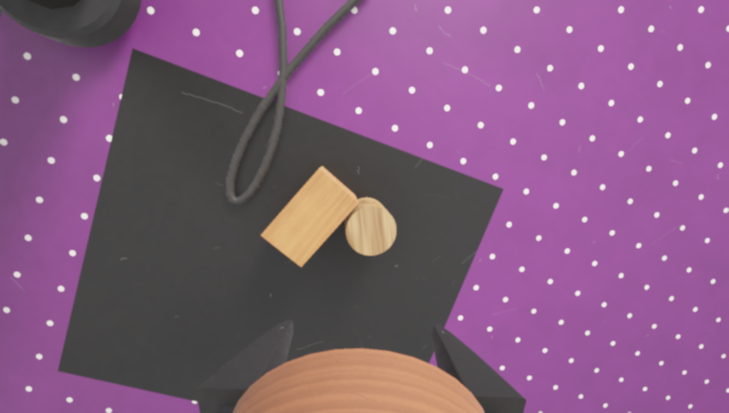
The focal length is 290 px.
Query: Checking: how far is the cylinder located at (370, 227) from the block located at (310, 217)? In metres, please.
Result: approximately 0.043 m
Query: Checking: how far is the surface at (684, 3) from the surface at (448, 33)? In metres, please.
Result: approximately 0.208 m
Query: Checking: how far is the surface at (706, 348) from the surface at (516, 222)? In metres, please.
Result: approximately 0.271 m
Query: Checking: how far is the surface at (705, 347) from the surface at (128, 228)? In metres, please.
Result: approximately 0.581 m
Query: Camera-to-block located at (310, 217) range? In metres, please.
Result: approximately 0.207 m
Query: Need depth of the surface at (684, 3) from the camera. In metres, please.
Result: approximately 0.247 m
